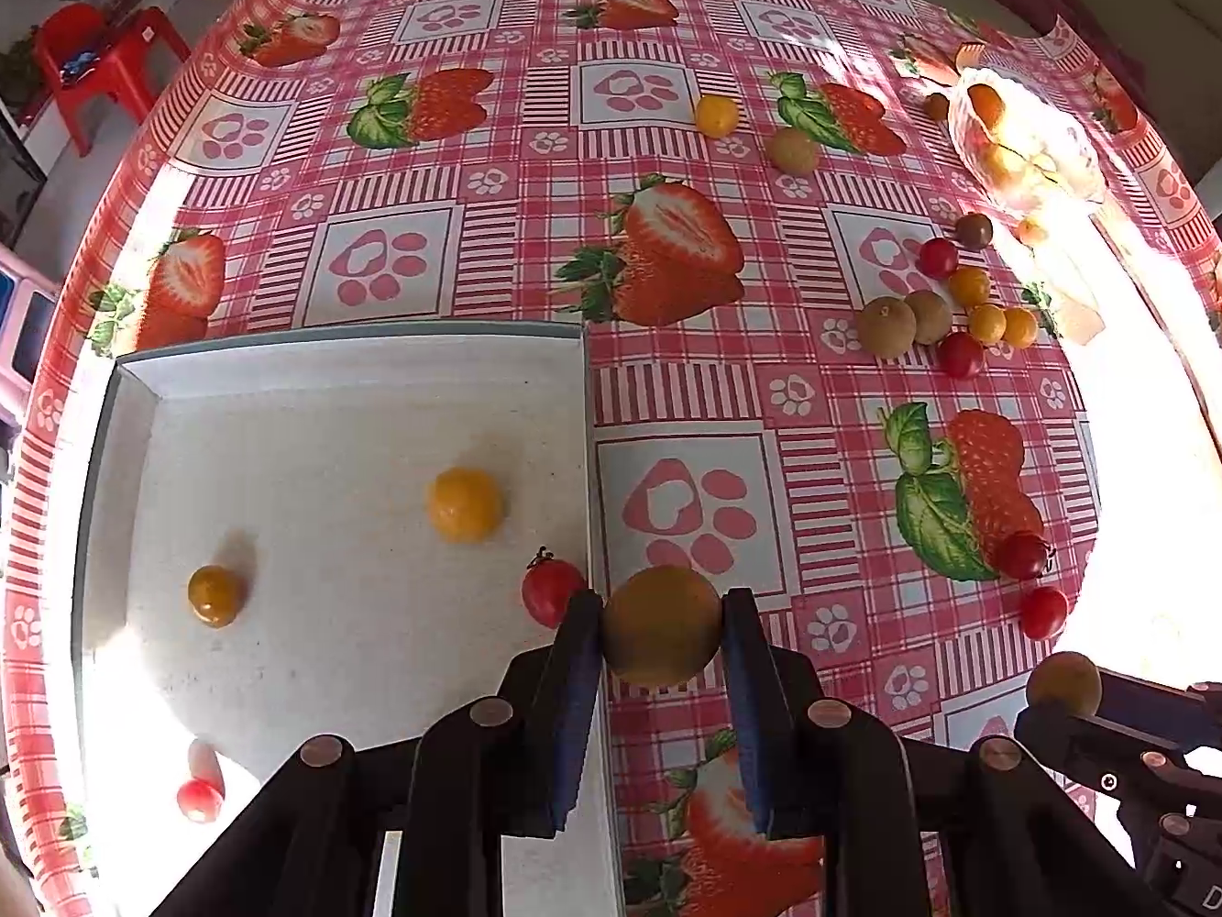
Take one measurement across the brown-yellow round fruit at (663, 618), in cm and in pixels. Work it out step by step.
True span ≈ 2.5 cm
Endpoints: (663, 565), (663, 688)
Span in the image = 688 − 565 = 123 px
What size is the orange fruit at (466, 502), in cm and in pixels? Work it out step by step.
True span ≈ 2.5 cm
Endpoints: (466, 466), (466, 544)
Span in the image = 544 − 466 = 78 px
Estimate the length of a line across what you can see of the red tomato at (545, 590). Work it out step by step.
True span ≈ 2.1 cm
Endpoints: (528, 613), (568, 561)
Span in the image = √((568 − 528)² + (613 − 561)²) = 66 px
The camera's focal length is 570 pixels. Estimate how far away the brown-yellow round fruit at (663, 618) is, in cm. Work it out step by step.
Depth = focal length × true span ÷ span in the image = 570 × 2.5 ÷ 123 = 11.6 cm
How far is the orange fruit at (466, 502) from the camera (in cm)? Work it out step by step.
Depth = focal length × true span ÷ span in the image = 570 × 2.5 ÷ 78 = 18.3 cm
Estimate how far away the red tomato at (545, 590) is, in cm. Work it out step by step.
Depth = focal length × true span ÷ span in the image = 570 × 2.1 ÷ 66 = 18.1 cm
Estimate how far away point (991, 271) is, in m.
0.268
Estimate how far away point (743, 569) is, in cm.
19.7
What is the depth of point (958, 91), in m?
0.266
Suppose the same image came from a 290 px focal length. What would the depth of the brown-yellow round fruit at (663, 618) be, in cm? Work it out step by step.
Depth = focal length × true span ÷ span in the image = 290 × 2.5 ÷ 123 = 5.9 cm
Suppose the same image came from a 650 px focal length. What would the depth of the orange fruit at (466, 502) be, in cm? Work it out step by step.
Depth = focal length × true span ÷ span in the image = 650 × 2.5 ÷ 78 = 20.8 cm
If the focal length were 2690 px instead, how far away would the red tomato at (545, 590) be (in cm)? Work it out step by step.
Depth = focal length × true span ÷ span in the image = 2690 × 2.1 ÷ 66 = 85.6 cm
